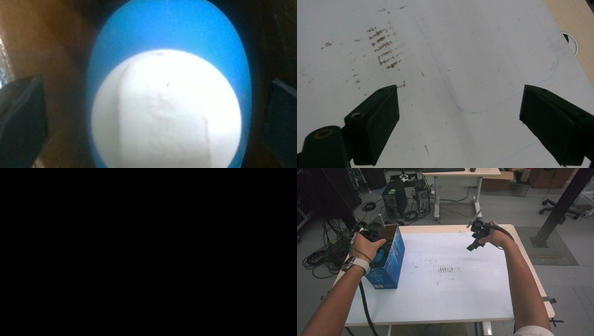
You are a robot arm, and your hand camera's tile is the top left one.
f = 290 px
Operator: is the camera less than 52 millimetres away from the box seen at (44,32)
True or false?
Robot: false
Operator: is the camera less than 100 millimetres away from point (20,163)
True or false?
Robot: true
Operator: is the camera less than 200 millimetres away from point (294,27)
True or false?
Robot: true
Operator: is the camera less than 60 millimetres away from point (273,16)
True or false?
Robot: false
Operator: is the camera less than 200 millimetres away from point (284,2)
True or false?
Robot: true
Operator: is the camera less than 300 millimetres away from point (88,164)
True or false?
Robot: true
